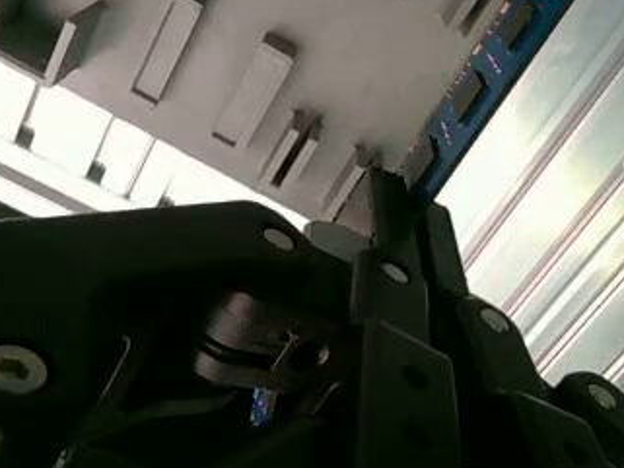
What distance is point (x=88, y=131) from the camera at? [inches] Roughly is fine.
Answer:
Approx. 16 in
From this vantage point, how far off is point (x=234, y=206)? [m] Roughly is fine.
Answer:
Approx. 0.12 m
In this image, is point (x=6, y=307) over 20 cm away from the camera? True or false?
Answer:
False
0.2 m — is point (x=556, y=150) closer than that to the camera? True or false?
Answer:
False
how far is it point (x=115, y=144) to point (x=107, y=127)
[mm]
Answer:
Approx. 10 mm
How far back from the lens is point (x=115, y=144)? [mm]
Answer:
Approx. 410 mm
